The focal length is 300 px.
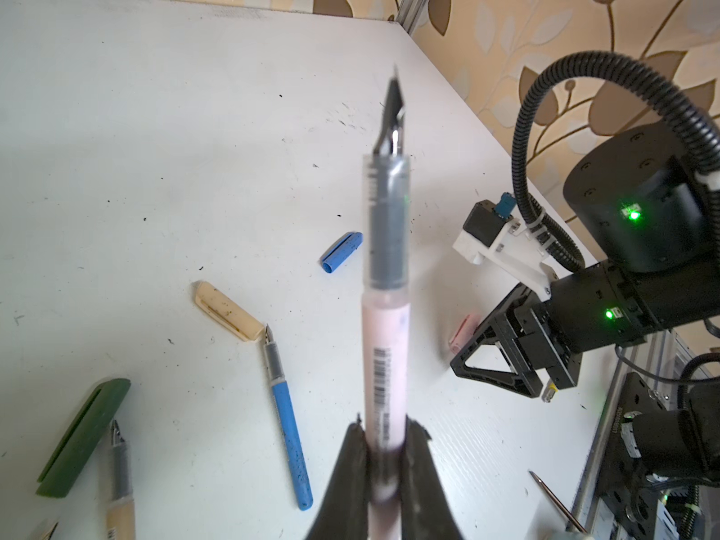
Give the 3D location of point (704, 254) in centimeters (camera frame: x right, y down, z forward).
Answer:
(18.1, -0.8, 14.2)

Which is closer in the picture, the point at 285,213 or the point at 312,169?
the point at 285,213

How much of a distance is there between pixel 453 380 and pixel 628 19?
0.575 m

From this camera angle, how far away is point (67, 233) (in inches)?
9.40

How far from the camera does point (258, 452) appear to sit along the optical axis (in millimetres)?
218

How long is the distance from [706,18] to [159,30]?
0.704 metres

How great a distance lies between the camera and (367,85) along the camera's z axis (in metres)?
0.479

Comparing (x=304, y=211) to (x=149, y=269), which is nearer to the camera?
(x=149, y=269)

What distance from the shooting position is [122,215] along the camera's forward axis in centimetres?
25.7

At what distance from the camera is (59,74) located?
0.295 meters

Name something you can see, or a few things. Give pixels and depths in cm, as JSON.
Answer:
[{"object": "tan cap", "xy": [229, 310], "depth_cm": 24.3}, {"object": "green cap", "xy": [83, 438], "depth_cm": 18.4}, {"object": "pink pen", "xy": [384, 356], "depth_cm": 7.0}, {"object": "tan pen", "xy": [120, 496], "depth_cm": 18.1}]

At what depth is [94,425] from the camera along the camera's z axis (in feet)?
0.617

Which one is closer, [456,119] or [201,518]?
[201,518]

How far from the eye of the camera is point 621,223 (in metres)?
0.147

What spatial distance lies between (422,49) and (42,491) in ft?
2.735

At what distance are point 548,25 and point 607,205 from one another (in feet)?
1.799

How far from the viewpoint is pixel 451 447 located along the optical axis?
26.8cm

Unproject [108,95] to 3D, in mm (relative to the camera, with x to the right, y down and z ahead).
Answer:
(-232, -152, 302)
